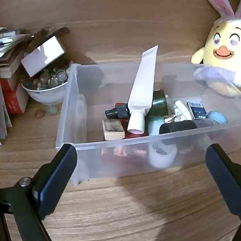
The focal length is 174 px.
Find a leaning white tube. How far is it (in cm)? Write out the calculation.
Position in the image: (143, 85)
Endpoints: (132, 86), (153, 92)
Span in pixels = √((153 − 132)² + (92 − 86)²) = 22 px
True span ≈ 3.2 cm
Depth = focal length × true span ÷ span in pixels = 174 × 3.2 ÷ 22 = 25.3 cm
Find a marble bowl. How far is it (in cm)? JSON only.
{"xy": [46, 87], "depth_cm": 24.5}
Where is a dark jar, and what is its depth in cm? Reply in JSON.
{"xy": [159, 103], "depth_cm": 23.6}
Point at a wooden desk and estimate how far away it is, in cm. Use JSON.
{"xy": [142, 221], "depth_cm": 15.3}
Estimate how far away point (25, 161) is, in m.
0.189
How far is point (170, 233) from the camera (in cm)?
14.1
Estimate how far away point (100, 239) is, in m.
0.129
